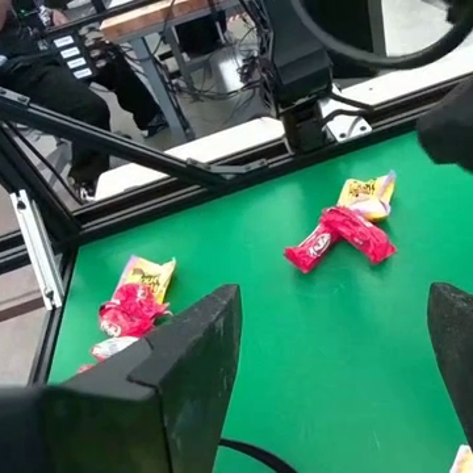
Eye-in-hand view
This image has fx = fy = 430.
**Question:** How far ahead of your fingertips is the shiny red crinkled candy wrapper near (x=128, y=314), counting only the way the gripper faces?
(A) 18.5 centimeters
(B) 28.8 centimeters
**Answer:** (B) 28.8 centimeters

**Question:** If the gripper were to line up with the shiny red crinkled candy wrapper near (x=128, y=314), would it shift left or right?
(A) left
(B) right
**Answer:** (A) left

